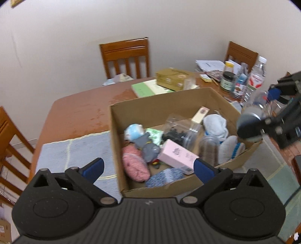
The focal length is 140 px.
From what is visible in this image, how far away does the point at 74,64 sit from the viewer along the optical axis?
0.962m

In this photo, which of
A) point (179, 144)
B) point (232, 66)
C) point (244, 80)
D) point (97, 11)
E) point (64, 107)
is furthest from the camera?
point (97, 11)

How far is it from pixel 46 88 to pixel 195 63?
1393mm

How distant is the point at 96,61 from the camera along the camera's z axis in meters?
1.013

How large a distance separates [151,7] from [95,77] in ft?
2.518

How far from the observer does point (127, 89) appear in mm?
592

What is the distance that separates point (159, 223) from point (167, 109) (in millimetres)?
349

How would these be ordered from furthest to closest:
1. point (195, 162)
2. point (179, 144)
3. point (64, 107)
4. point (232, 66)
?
point (232, 66) > point (64, 107) > point (179, 144) > point (195, 162)

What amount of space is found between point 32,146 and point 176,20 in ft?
4.528

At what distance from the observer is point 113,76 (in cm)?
109.2

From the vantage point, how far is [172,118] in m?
0.392

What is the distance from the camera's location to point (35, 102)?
3.379 feet

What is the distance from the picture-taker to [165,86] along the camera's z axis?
53.4cm

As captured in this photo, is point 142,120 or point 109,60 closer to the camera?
point 142,120

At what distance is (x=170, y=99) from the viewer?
1.184ft

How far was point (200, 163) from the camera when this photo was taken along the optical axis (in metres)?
0.122

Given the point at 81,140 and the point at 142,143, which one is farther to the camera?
the point at 81,140

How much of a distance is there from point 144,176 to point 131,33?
3.562ft

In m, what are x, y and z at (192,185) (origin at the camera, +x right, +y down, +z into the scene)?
(0.077, 0.105, 0.226)

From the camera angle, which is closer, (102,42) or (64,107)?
(64,107)

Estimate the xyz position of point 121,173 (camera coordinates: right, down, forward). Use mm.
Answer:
(-45, 76, 218)

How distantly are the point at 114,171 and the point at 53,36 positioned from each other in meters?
1.139

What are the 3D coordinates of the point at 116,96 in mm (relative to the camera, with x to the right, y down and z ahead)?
(-133, -124, 557)
